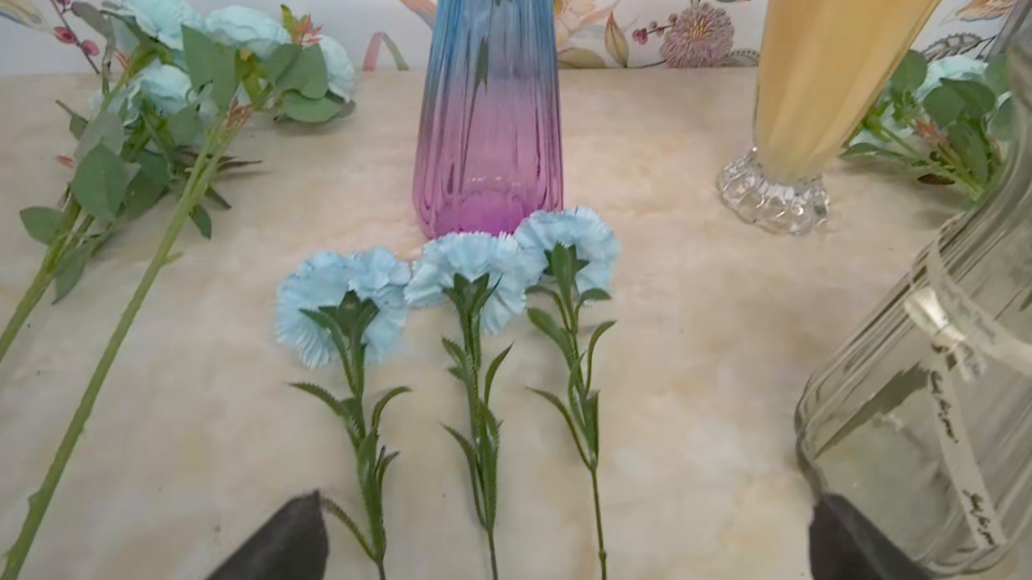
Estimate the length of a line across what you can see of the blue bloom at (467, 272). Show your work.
Actual span ≈ 6.6 cm
Edge pixels: (420, 256), (525, 293)
Apparent span = √((525 - 420)² + (293 - 256)²) = 111 px
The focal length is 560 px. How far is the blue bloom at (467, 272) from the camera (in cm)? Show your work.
Depth = focal length × actual span / apparent span = 560 × 6.6 / 111 = 33.3 cm
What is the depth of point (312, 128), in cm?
48.5
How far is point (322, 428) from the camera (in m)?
0.288
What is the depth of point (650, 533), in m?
0.267
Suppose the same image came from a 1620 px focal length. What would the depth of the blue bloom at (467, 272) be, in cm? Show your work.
Depth = focal length × actual span / apparent span = 1620 × 6.6 / 111 = 96.3 cm
